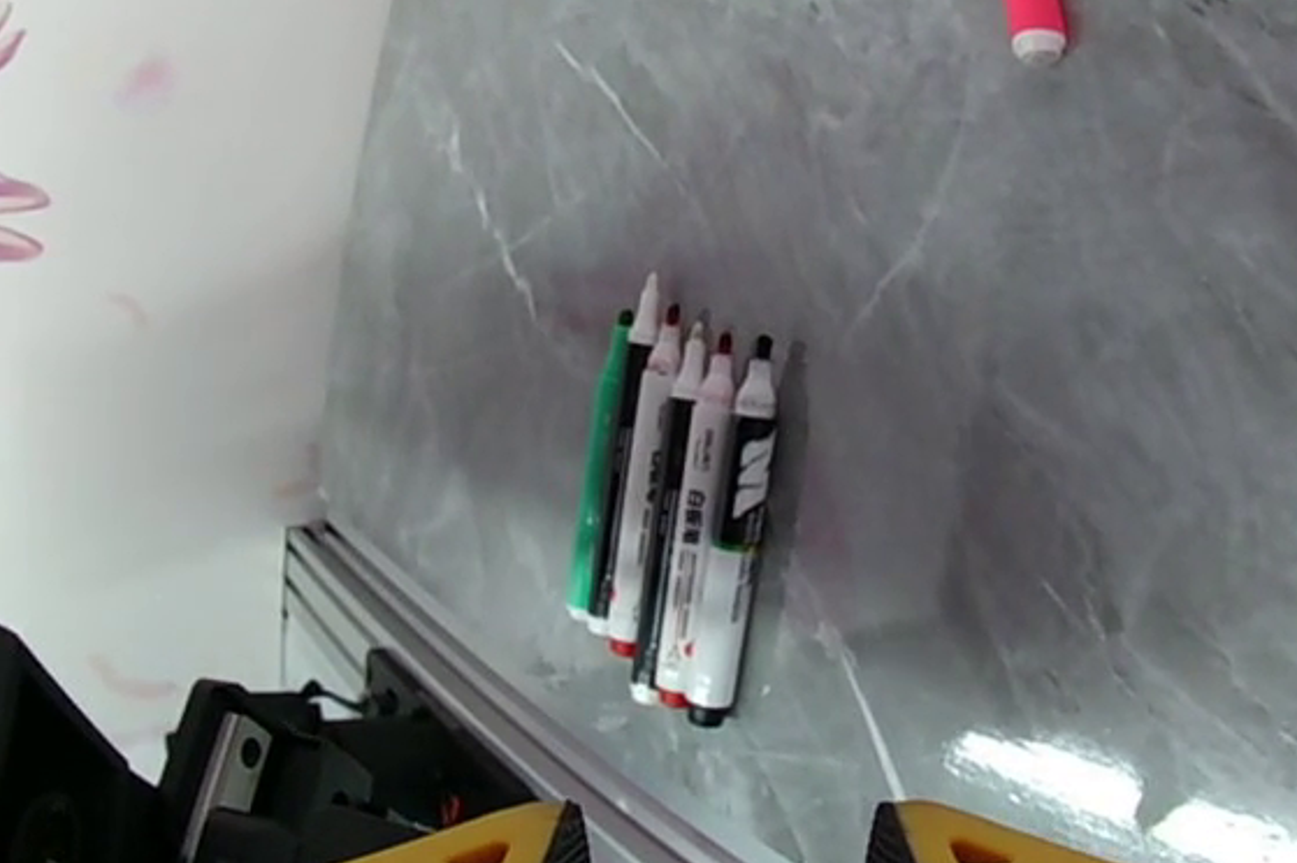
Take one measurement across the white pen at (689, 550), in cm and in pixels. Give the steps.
Real size ~ 13.2 cm
Edges: (666, 703), (724, 331)
Size in the image = sqrt((724 - 666)**2 + (703 - 331)**2) = 376 px
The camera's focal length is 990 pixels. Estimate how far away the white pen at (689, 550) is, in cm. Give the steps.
Depth = focal length * real size / size in the image = 990 * 13.2 / 376 = 34.8 cm
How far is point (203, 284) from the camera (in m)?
0.66
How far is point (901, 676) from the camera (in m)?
0.27
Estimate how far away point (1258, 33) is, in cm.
20.4
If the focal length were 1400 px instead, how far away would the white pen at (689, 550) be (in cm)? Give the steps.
Depth = focal length * real size / size in the image = 1400 * 13.2 / 376 = 49.1 cm
